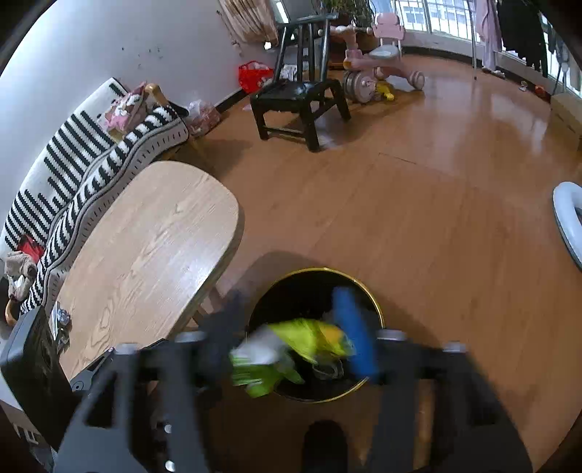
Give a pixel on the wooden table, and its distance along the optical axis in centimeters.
(153, 247), 30.1 cm
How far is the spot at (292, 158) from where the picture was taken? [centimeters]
Looks like 102.2 cm.
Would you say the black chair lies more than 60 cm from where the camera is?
Yep
